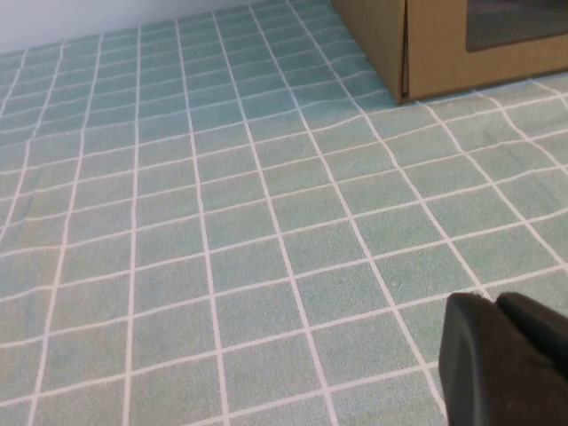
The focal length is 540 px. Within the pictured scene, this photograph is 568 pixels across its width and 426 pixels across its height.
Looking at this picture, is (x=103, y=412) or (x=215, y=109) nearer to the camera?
(x=103, y=412)

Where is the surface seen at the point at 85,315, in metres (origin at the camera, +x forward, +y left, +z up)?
(0.312, 0.115, -0.056)

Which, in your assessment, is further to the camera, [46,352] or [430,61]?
[430,61]

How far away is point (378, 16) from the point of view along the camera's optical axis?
1.448 feet

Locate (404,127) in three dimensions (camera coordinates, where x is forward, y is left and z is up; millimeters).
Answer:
(410, -90, 69)

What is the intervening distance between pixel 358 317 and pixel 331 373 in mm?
35

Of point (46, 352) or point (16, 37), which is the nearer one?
point (46, 352)

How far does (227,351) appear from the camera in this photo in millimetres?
276

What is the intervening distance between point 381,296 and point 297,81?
27.1 centimetres

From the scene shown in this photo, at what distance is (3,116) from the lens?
535 mm

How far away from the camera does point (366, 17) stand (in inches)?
18.82

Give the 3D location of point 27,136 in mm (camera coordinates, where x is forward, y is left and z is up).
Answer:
(494, 234, 74)

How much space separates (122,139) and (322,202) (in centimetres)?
20.4

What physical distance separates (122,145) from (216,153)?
8.9 centimetres

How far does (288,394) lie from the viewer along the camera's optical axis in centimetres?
25.2

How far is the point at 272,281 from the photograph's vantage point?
308 millimetres

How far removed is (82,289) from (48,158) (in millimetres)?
176

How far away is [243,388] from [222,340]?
0.106 feet

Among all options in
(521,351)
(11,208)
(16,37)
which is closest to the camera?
(521,351)

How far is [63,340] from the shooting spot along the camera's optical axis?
0.985 feet

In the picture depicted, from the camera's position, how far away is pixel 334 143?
409 millimetres

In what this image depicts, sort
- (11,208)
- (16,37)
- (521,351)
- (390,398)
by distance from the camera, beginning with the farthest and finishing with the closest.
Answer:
(16,37)
(11,208)
(390,398)
(521,351)

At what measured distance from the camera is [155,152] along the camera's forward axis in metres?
0.440
